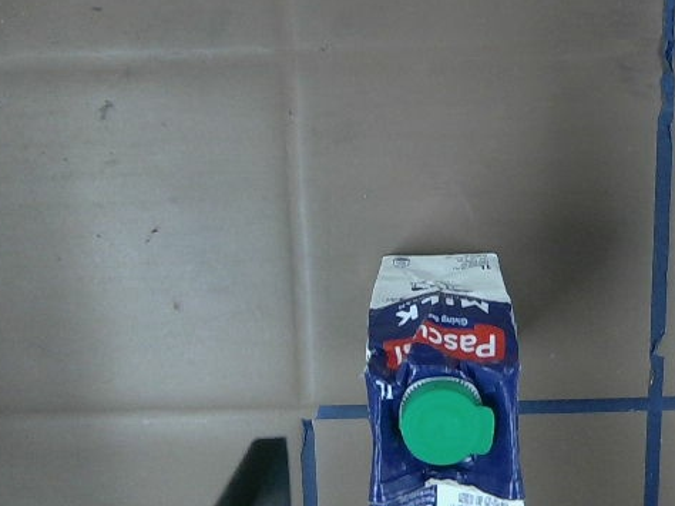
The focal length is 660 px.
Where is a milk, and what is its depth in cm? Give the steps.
Location: (442, 426)
Edges: (369, 402), (516, 402)
Size in the image = 516 − 369 = 147 px
True size ≈ 5.5 cm
Depth = focal length × true size ÷ size in the image = 660 × 5.5 ÷ 147 = 24.7 cm
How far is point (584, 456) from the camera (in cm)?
45.1
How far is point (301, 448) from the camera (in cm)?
45.3
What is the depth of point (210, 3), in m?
0.401
